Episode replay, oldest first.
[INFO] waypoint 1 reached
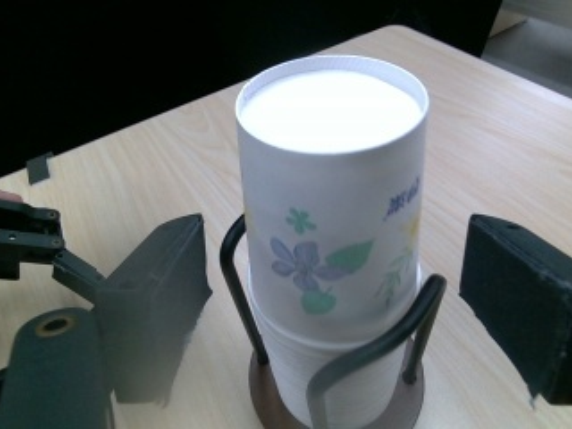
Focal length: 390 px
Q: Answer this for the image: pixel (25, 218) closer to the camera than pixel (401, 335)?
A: nope
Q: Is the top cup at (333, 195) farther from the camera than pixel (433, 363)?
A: nope
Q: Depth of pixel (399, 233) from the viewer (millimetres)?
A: The camera sees pixel (399, 233) at a depth of 118 mm.
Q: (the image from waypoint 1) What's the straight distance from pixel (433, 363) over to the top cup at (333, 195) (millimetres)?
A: The actual distance between pixel (433, 363) and the top cup at (333, 195) is close to 193 mm.
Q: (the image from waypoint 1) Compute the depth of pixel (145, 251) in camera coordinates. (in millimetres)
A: The z-distance from the camera to pixel (145, 251) is 81 mm.
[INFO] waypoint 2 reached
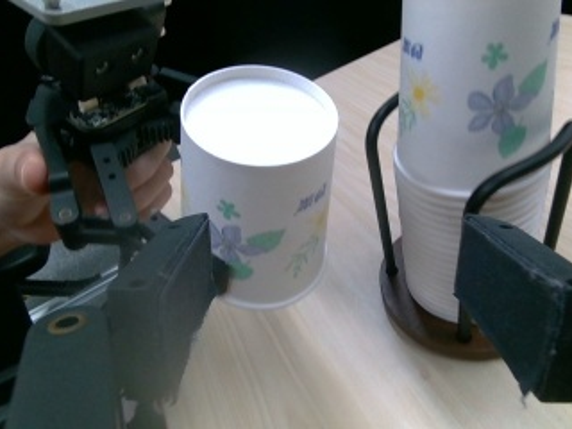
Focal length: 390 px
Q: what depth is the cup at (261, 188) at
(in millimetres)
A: The cup at (261, 188) is at a depth of 121 mm.
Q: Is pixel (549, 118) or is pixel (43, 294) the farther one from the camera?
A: As for pixel (549, 118) and pixel (43, 294), the farther away is pixel (43, 294).
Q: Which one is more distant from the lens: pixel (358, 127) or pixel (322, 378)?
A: Seen from the camera, of pixel (358, 127) and pixel (322, 378) the further one is pixel (358, 127).
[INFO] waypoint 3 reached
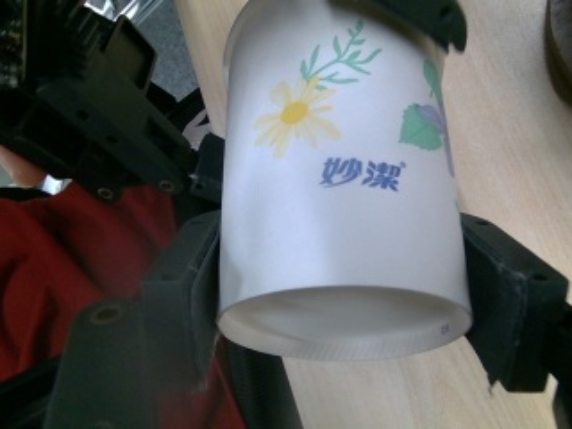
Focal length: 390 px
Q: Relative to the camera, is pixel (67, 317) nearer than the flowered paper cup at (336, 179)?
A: nope
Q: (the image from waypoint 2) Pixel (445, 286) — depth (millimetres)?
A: From the lens, pixel (445, 286) is about 210 mm away.
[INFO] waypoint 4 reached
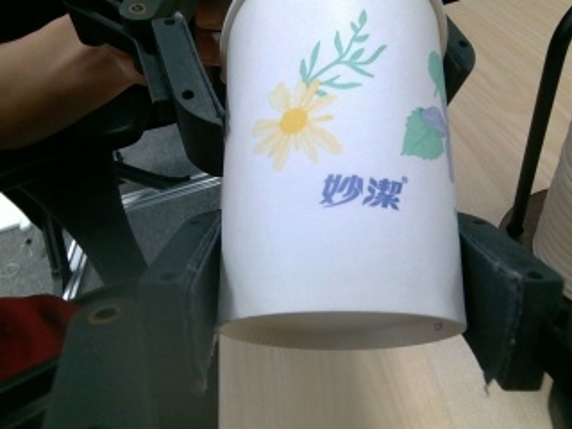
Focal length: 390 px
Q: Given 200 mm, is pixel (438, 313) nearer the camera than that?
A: yep
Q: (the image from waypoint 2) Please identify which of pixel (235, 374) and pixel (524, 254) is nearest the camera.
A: Looking at pixel (235, 374) and pixel (524, 254), what sits nearer the lens is pixel (524, 254).
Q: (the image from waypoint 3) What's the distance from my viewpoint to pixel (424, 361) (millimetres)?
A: Relative to the camera, pixel (424, 361) sits at a depth of 162 mm.
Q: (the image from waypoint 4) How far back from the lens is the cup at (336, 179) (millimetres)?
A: Along the camera's viewing axis, the cup at (336, 179) is 64 mm out.
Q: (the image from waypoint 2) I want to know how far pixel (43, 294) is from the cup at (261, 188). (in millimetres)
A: The distance separating pixel (43, 294) and the cup at (261, 188) is roughly 1355 mm.
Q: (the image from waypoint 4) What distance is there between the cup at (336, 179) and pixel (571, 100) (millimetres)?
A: The vector from the cup at (336, 179) to pixel (571, 100) has a length of 311 mm.
